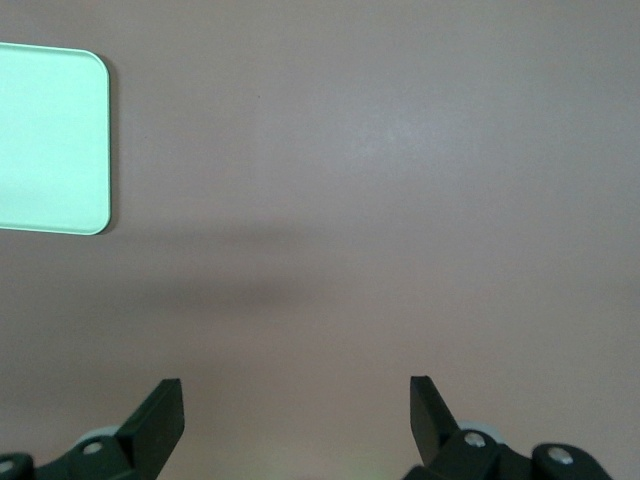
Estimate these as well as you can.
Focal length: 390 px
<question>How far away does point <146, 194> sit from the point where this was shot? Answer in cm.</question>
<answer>58.6cm</answer>
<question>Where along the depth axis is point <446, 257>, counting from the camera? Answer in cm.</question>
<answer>59.9cm</answer>
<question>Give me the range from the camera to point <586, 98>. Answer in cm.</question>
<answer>55.9cm</answer>
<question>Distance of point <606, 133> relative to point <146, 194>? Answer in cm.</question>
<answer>69.4cm</answer>
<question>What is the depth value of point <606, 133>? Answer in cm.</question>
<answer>56.7cm</answer>
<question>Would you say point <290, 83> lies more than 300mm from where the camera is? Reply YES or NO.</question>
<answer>YES</answer>
